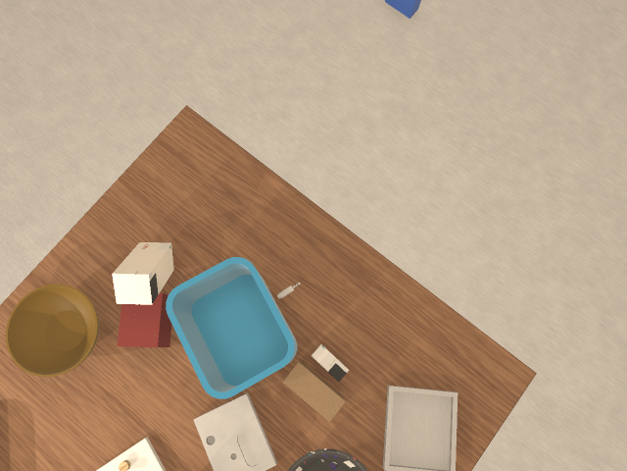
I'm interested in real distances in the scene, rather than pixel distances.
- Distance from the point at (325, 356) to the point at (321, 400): 2.8 inches
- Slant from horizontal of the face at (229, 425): 0 deg
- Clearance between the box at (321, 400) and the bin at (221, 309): 0.3 inches
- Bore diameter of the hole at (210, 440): 0.5 inches
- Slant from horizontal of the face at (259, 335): 0 deg
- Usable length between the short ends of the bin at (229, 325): 5.7 inches
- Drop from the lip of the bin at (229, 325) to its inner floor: 4.2 inches
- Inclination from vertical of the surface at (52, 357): 53 deg
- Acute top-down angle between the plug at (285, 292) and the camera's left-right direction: 33 deg
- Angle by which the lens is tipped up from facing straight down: 13 deg
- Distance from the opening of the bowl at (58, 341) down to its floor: 1.6 inches
